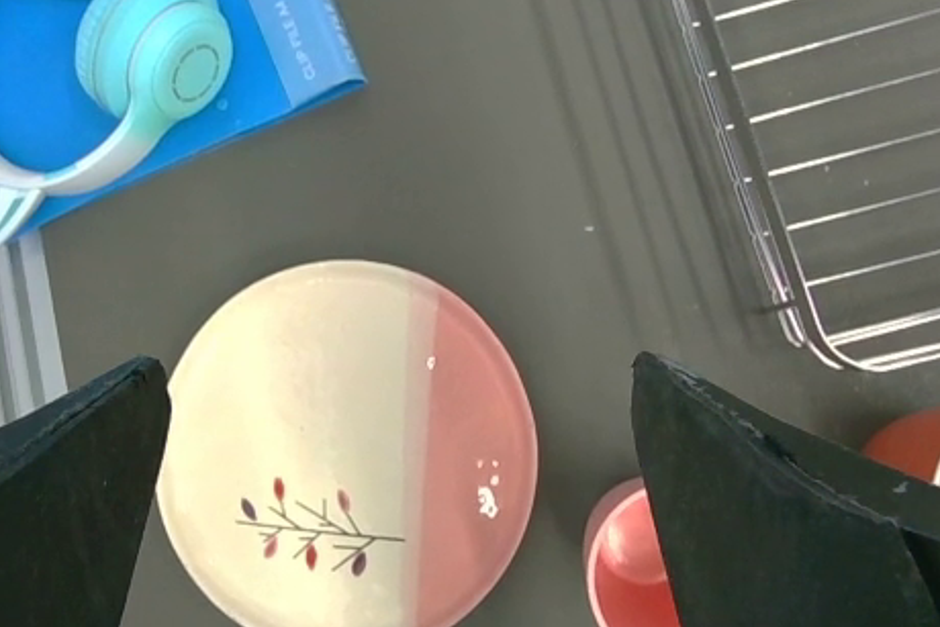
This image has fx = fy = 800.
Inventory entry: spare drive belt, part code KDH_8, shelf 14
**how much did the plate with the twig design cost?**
Can't tell the plate's price from a photo.

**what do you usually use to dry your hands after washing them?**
A towel

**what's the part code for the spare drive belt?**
The part code is KDH_8.

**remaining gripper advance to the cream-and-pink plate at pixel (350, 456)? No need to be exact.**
12 centimetres

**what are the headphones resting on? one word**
Box

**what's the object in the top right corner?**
A metal wire rack

